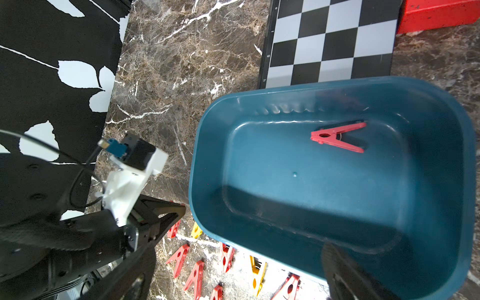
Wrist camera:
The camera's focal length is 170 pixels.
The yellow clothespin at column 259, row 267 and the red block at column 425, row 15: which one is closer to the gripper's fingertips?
The yellow clothespin.
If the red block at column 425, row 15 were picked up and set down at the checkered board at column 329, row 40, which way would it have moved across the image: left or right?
Left.
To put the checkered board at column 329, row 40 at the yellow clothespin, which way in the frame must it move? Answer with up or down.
Down.
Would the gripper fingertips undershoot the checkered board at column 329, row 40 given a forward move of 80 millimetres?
Yes.
